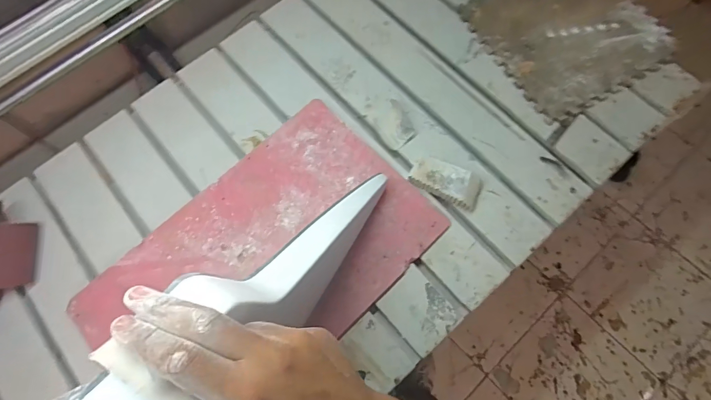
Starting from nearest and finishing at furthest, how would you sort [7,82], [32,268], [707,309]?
[7,82]
[32,268]
[707,309]

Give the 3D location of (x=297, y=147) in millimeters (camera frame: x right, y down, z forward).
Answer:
(-103, -93, 700)

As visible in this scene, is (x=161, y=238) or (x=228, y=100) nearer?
(x=161, y=238)

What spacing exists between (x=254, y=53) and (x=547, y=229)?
2.063 feet

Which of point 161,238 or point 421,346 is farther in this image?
point 161,238

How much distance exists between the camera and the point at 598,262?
1370 millimetres

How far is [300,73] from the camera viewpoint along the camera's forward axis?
76.3cm

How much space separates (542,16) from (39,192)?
3.275 feet

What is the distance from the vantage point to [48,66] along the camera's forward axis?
608 millimetres

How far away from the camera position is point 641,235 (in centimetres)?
138.0

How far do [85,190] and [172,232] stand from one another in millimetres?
193

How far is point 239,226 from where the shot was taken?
659 millimetres

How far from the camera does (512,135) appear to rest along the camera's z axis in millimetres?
690

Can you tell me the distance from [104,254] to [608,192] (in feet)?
5.25

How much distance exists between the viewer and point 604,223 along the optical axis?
56.05 inches

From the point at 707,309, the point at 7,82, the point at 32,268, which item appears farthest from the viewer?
the point at 707,309

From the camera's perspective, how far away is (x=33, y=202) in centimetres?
69.2

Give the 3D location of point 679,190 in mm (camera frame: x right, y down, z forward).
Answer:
(1178, -36, 1430)

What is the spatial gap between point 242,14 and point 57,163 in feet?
1.85

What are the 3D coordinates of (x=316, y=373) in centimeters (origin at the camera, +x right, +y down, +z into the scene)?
(-2.3, 10.3, 23.4)

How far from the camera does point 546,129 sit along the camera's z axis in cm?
70.5

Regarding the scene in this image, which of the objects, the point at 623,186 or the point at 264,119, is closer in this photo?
the point at 264,119

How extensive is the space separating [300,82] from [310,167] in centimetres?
18.2
